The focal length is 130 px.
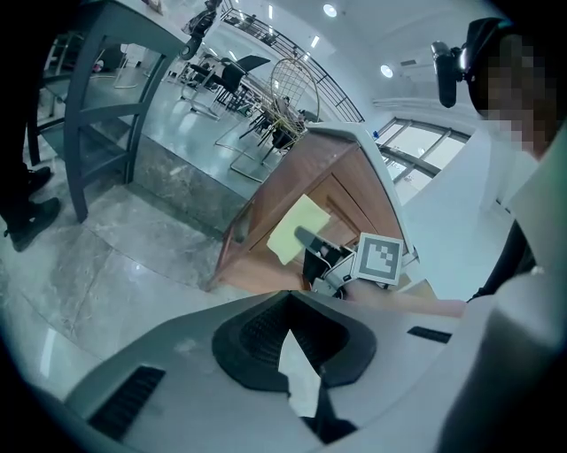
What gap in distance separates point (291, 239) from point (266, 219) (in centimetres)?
8.0

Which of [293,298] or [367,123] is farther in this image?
[367,123]

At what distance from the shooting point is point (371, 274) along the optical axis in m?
0.15

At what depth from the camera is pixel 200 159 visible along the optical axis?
0.59 metres

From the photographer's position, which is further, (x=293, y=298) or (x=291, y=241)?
(x=291, y=241)

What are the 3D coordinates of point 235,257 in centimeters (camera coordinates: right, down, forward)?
(-15.4, 8.9, 37.9)

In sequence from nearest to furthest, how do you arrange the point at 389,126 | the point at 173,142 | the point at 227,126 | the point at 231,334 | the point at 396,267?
1. the point at 231,334
2. the point at 396,267
3. the point at 173,142
4. the point at 227,126
5. the point at 389,126

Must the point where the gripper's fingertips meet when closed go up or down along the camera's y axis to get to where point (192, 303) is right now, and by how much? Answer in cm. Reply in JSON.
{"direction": "down", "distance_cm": 27.2}

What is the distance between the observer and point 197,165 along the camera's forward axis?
0.54m

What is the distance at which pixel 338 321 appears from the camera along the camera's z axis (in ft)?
0.20

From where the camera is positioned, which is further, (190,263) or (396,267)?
(190,263)

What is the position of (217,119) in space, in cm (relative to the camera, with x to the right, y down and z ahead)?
(-84.4, -130.8, 125.8)

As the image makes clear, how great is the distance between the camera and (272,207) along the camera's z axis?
34.6 cm

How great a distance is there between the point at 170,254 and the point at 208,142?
30.93 inches

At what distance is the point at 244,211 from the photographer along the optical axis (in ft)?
2.12

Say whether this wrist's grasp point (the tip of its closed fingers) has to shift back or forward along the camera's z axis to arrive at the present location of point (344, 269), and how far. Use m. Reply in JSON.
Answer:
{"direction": "forward", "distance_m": 0.066}

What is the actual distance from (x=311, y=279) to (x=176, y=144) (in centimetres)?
87.4

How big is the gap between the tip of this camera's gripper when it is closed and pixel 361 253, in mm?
111

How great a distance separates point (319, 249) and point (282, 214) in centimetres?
11.3

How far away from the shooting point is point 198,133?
2.514 feet

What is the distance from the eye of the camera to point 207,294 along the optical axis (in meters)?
0.52

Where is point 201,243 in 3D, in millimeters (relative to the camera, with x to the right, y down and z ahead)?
(-460, 89, 647)

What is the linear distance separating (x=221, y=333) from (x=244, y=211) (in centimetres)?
63.1

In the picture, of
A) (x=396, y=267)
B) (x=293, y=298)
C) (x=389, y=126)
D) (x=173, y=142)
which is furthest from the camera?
(x=389, y=126)

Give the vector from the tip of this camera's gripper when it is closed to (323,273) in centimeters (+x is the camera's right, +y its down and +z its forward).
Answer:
(5.5, 2.7, 11.0)

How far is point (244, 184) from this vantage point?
0.75 meters

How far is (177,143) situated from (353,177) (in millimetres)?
852
